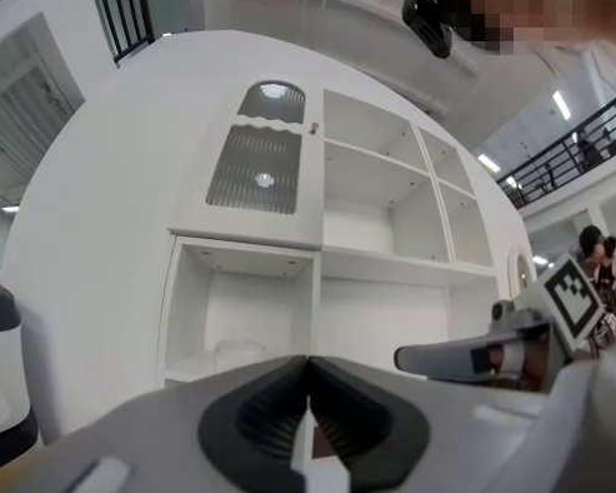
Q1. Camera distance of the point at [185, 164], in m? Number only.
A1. 0.605

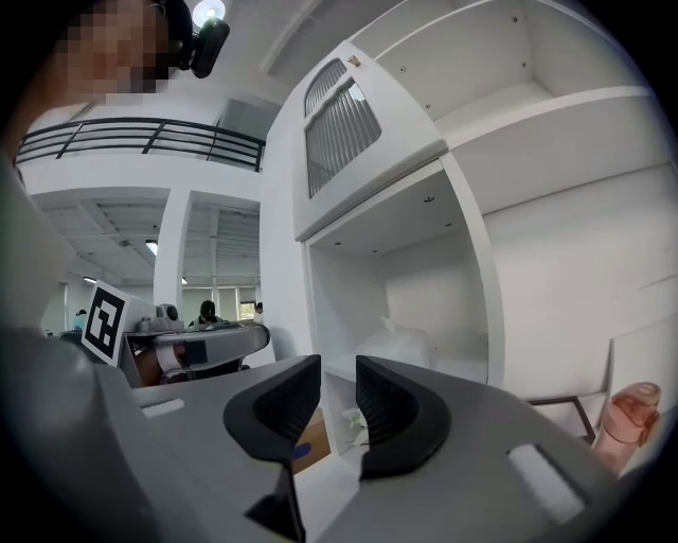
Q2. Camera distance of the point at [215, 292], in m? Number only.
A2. 4.247

